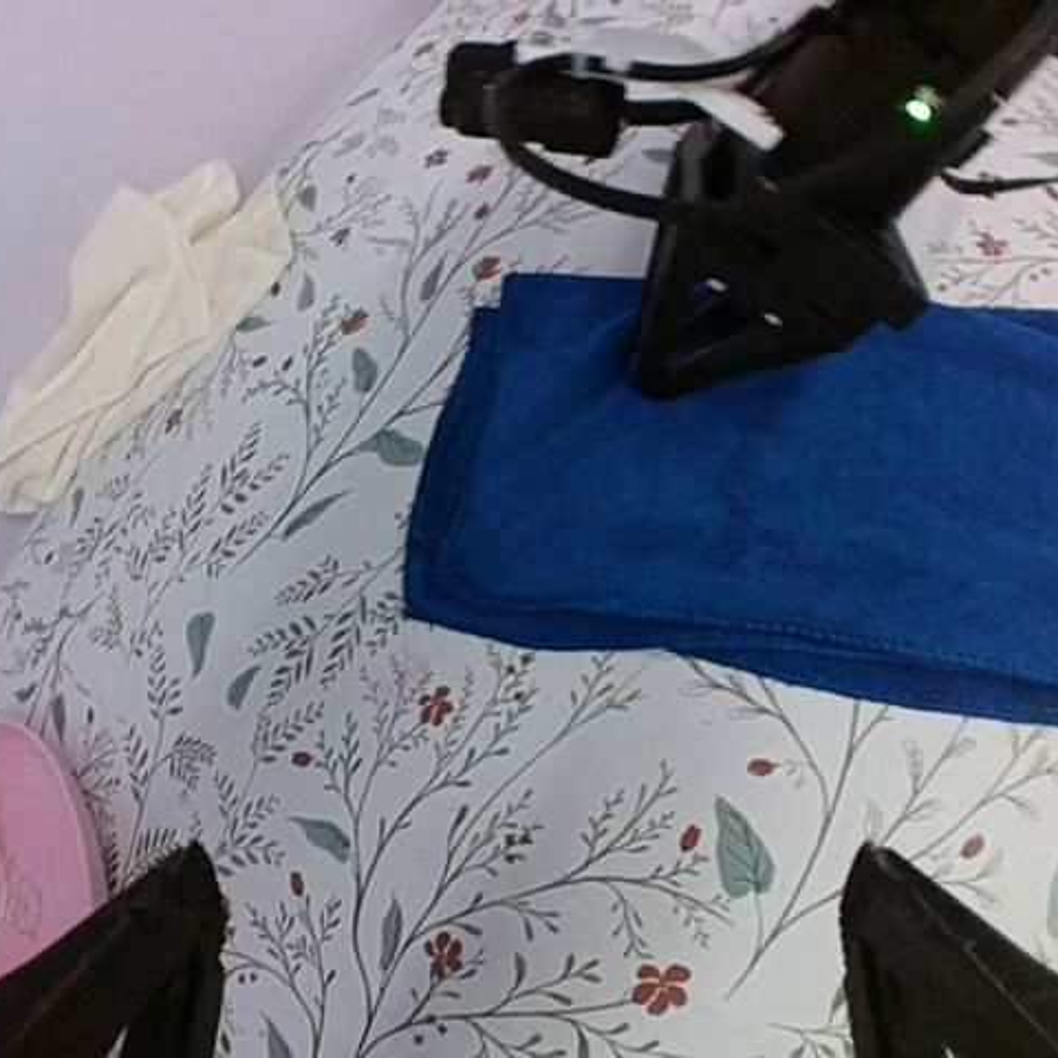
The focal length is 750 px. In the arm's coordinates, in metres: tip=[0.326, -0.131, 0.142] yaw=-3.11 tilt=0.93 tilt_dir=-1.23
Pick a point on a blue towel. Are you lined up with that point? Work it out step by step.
Blue towel: at (973, 512)
Going straight down, the gripper lands at: (705, 859)
Offset right in the picture ≈ 0.098 m
Offset up in the picture ≈ 0.098 m
Picture right, in the arm's axes = (cos(yaw), sin(yaw)) = (cos(-3.11), sin(-3.11)) = (-1.000, -0.032)
Picture up, in the arm's axes = (-sin(yaw), cos(yaw)) = (0.032, -1.000)
Move = offset right × picture right + offset up × picture up = 0.098 × (-1.000, -0.032) + 0.098 × (0.032, -1.000) = (-0.095, -0.101) m
Goal = tip + move = (0.326, -0.131) + (-0.095, -0.101) = (0.231, -0.232) m
Length of the move = √((-0.095)² + (-0.101)²) = 0.139 m
Lined up (within 0.02 m)? 0.139 ≥ 0.02, so no
